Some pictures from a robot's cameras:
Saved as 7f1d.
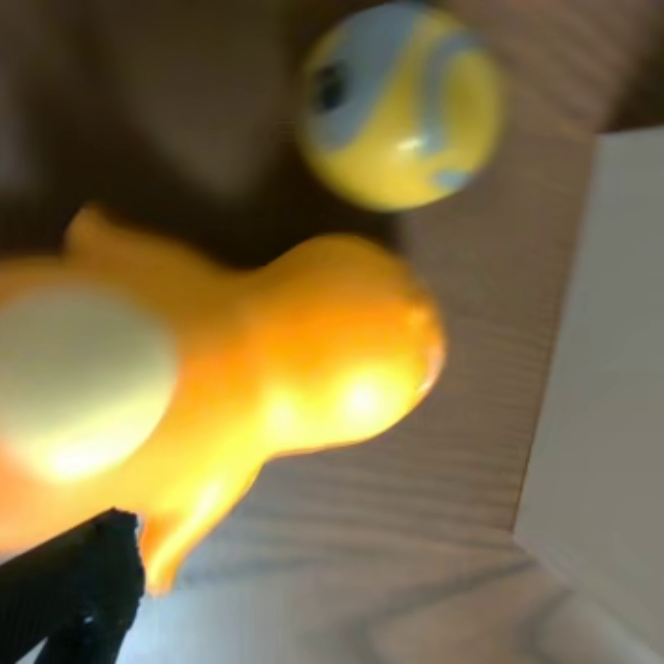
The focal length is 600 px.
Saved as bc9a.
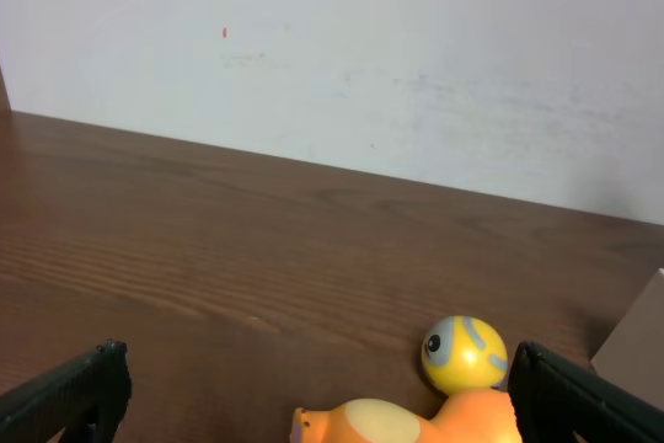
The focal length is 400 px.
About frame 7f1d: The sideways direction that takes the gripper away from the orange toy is right.
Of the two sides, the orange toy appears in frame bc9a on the right.
